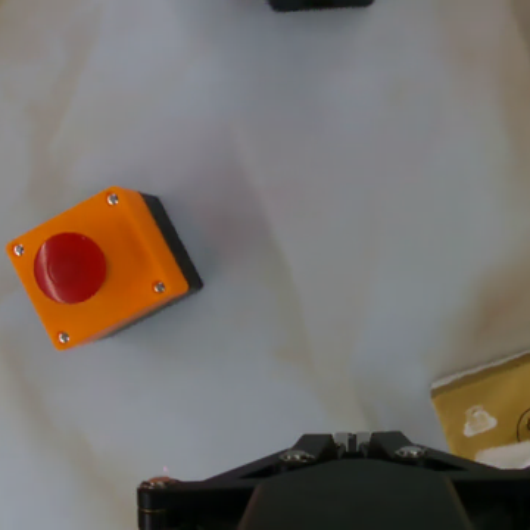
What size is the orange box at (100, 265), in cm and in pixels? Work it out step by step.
Physical size: about 9.4 cm
Edges: (32, 300), (172, 229)
Size in the image = sqrt((172 - 32)^2 + (300 - 229)^2) = 157 px
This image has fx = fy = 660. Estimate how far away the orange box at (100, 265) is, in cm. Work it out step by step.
Distance = focal length * physical size / size in the image = 660 * 9.4 / 157 = 39.5 cm
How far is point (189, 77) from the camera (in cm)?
45.0
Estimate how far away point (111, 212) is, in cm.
39.2
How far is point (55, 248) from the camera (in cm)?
37.3
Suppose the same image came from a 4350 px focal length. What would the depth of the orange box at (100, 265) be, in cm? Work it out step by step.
Distance = focal length * physical size / size in the image = 4350 * 9.4 / 157 = 260.4 cm
